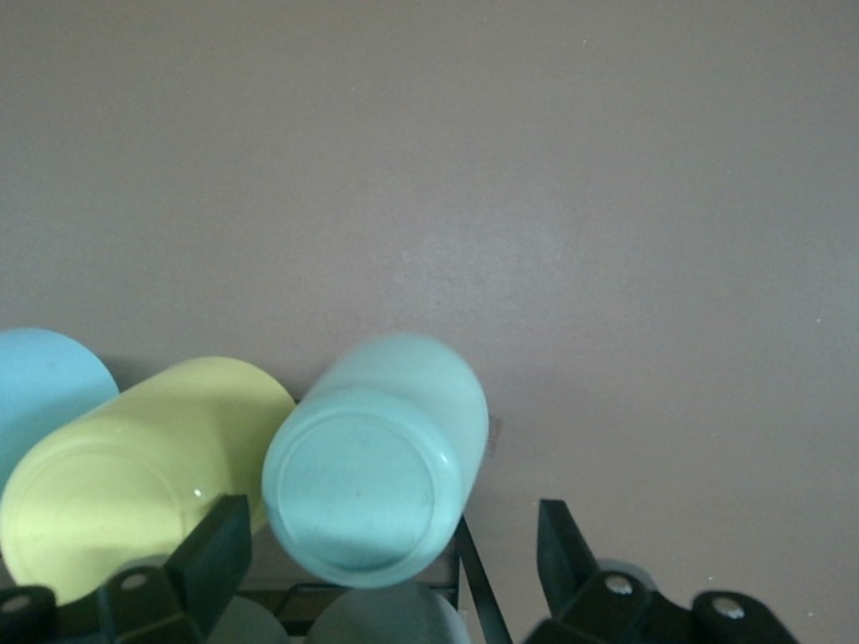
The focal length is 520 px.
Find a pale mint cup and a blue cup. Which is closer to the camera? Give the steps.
Pale mint cup: pixel (371, 466), depth: about 14.3 cm
Blue cup: pixel (55, 381), depth: about 18.8 cm
Comparison: 14.3 < 18.8
Closer to the camera: pale mint cup
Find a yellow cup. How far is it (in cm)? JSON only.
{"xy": [109, 493], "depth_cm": 13.4}
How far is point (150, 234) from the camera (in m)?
0.297
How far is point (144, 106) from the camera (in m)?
0.299
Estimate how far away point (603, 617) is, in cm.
9.5
